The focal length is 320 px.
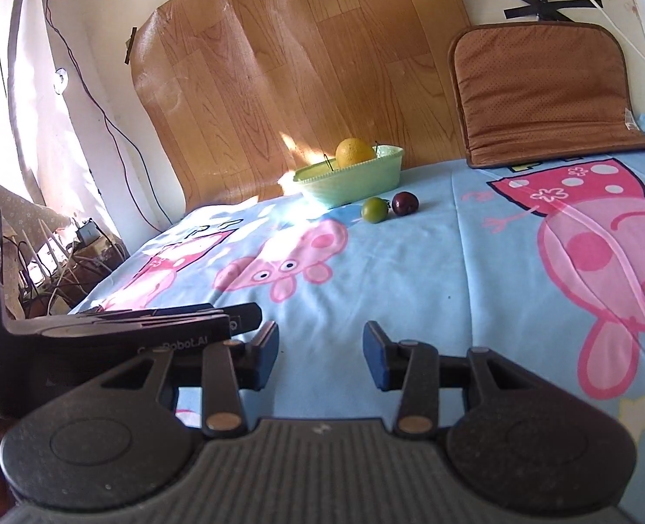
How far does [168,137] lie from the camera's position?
72.4cm

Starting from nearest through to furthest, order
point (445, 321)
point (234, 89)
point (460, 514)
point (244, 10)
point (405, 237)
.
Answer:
point (460, 514)
point (445, 321)
point (405, 237)
point (244, 10)
point (234, 89)

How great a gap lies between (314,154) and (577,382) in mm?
622

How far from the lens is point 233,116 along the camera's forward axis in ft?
2.14

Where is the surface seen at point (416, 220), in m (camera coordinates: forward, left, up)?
(0.337, -0.101, 0.045)

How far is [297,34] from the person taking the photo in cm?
50.3

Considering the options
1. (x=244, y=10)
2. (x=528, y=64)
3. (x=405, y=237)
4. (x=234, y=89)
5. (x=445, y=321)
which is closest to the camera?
(x=445, y=321)

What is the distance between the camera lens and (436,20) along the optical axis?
1.370ft

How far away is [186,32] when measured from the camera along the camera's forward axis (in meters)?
0.55

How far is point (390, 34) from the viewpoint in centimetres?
45.4

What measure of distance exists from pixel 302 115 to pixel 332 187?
249 mm

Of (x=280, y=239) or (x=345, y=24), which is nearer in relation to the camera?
(x=280, y=239)

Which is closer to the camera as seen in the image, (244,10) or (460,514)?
(460,514)

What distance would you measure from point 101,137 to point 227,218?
0.49 metres

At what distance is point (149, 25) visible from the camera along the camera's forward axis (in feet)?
1.81

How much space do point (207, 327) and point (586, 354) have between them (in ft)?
0.64

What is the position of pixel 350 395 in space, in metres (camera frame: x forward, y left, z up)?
(0.174, -0.016, -0.076)

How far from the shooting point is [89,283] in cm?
68.4

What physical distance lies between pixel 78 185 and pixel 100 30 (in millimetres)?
474

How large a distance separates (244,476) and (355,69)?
0.61 metres

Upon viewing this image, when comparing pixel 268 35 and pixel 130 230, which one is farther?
pixel 130 230

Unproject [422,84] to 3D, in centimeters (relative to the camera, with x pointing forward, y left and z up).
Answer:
(50.8, -18.4, 32.1)

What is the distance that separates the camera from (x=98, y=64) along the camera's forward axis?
2.129 feet
